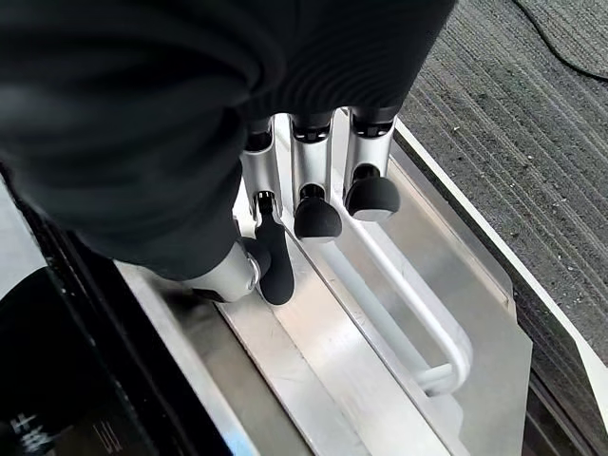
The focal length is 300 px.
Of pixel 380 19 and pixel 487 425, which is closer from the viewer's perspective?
pixel 380 19

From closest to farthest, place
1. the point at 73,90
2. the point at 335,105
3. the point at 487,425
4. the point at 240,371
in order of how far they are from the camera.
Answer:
1. the point at 73,90
2. the point at 335,105
3. the point at 240,371
4. the point at 487,425

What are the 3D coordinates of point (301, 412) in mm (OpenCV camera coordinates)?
(5, 63, 111)

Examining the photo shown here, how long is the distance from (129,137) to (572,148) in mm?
849

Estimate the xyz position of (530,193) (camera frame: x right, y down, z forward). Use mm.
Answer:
(494, -101, 615)

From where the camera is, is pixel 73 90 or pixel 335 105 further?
pixel 335 105

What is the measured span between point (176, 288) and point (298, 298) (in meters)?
0.052

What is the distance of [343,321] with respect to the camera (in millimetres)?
136

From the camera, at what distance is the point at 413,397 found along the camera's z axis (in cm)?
12.5

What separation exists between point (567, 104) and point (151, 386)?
885 millimetres

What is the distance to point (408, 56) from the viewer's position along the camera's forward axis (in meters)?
0.068

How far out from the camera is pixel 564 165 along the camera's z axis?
61.0cm

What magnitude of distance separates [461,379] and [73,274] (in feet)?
0.552

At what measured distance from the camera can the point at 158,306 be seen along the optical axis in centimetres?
11.3

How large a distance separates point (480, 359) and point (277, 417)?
14.6 cm

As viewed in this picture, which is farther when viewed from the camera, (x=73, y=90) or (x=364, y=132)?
(x=364, y=132)

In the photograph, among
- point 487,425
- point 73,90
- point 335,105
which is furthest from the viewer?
point 487,425

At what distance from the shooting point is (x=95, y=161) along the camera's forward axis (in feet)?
0.158

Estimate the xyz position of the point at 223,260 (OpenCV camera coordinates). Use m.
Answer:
(-0.019, 0.005, 0.087)

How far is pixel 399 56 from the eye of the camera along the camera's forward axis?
0.223 feet

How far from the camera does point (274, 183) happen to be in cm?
14.5

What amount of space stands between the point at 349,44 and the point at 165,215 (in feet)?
0.168

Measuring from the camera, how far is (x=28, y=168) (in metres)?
0.048
